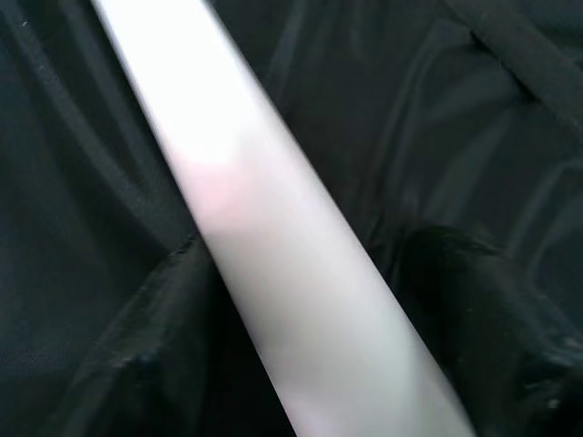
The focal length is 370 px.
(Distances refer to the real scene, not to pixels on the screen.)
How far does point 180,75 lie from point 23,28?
0.170 ft

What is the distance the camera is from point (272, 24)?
0.114 metres

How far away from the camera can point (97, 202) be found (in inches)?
3.66

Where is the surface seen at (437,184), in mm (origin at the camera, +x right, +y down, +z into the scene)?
(42, -9, 106)

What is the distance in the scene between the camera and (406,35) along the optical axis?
0.122 metres

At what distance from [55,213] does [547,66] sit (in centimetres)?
15.5

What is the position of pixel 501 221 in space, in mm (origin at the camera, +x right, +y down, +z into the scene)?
(60, 1, 105)

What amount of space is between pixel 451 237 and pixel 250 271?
46 millimetres

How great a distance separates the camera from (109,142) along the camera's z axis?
0.097 meters

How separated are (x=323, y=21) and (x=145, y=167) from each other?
74 mm

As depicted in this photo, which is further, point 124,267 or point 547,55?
point 547,55

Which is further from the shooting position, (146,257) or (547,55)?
(547,55)

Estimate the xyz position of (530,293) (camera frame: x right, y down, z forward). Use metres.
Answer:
(0.039, 0.013, 0.060)

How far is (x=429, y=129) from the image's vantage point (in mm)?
112

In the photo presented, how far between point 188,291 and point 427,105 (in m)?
0.089

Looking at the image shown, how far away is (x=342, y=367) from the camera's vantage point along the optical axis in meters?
0.068

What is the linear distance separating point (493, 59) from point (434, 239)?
0.238ft

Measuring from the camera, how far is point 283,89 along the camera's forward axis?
0.109 metres

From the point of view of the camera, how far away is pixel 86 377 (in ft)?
0.179

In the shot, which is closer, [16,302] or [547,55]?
[16,302]

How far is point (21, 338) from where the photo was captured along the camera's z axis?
0.262 ft
